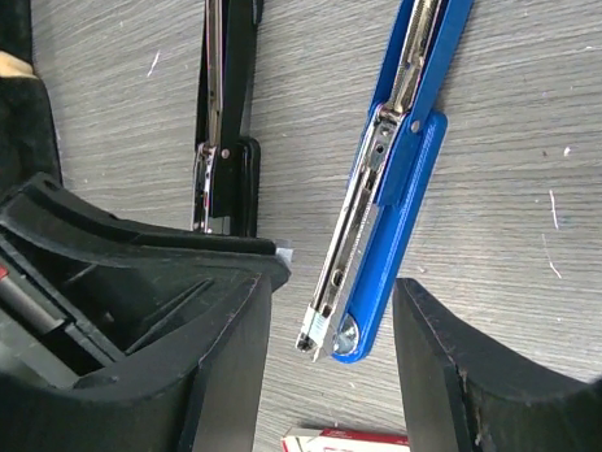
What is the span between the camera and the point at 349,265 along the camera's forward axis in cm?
25.6

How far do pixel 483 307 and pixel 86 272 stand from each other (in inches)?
7.05

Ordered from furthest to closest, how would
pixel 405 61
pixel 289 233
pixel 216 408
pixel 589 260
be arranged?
pixel 289 233
pixel 405 61
pixel 589 260
pixel 216 408

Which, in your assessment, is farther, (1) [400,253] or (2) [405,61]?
(1) [400,253]

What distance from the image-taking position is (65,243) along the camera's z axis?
0.205 m

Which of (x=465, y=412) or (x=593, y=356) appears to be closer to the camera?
(x=465, y=412)

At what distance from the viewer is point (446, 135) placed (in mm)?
241

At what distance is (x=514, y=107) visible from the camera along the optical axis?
0.713 feet

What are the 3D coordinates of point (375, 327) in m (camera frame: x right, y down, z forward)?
(0.042, 0.057, 0.282)

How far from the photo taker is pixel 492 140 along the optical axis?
0.742 feet

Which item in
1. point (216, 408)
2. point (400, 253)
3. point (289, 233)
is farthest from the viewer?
point (289, 233)

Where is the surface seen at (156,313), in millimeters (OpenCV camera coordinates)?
(-64, 39, 231)

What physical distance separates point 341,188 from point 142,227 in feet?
0.359

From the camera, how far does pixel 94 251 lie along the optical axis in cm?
21.2

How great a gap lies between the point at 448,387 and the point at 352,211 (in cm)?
17.6

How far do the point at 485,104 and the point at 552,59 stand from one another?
0.033 meters

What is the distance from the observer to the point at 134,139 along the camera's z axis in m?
0.433

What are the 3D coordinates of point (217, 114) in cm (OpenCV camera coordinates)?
(-5.0, -6.7, 31.5)

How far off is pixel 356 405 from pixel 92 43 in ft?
1.234

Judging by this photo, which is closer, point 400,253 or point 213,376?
point 213,376

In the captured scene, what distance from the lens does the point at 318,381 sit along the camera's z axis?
0.323 metres

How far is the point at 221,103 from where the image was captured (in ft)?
1.018

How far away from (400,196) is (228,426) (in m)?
0.174
